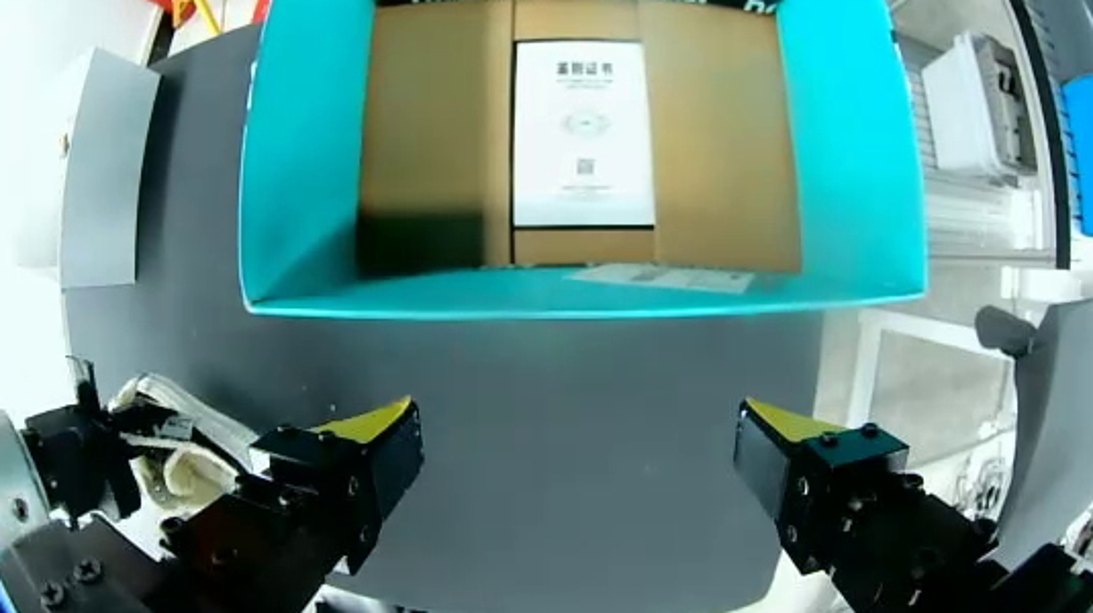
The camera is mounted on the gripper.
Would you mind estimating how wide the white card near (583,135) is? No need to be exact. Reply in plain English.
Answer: A gripper closing on the white card near (583,135) needs an opening of about 11 centimeters.
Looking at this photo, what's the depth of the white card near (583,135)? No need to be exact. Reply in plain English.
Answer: The depth of the white card near (583,135) is 34 centimeters.
